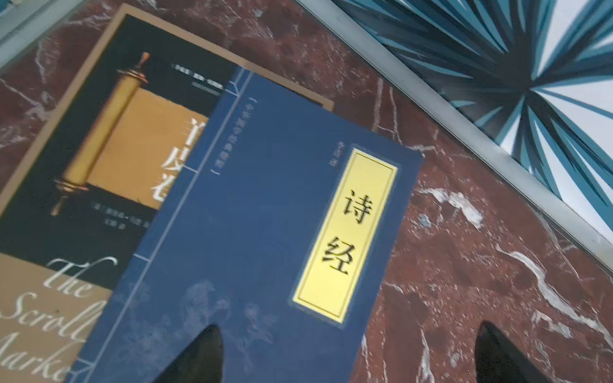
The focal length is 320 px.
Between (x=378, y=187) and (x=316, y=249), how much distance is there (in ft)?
0.167

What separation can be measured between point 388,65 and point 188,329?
222 millimetres

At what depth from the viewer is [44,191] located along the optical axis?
0.638ft

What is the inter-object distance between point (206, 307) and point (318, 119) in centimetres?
11.8

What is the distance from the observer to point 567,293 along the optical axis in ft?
0.795

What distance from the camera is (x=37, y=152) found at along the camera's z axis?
19.6 centimetres

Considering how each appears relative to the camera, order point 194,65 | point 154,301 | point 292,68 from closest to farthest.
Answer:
point 154,301 < point 194,65 < point 292,68

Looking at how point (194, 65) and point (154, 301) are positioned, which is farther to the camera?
point (194, 65)

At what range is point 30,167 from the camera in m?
0.195

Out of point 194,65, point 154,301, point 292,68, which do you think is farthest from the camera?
point 292,68

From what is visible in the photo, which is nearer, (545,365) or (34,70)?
(34,70)

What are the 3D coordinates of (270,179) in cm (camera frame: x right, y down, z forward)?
(-2.0, -0.7, 19.6)

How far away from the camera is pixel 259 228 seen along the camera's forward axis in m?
0.193

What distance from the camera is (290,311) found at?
0.189 m

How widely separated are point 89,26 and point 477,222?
301 millimetres

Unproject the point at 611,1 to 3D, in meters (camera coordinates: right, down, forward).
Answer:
(0.150, -0.087, 0.130)

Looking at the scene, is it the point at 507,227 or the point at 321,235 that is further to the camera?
the point at 507,227

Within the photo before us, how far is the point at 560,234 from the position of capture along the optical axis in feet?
0.811

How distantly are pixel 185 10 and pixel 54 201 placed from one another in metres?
0.137

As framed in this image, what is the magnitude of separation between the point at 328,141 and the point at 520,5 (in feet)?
0.445

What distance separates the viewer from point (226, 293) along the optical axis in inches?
7.44

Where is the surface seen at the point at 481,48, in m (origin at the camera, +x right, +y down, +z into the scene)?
(0.122, -0.093, 0.200)

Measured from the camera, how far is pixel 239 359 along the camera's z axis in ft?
0.611
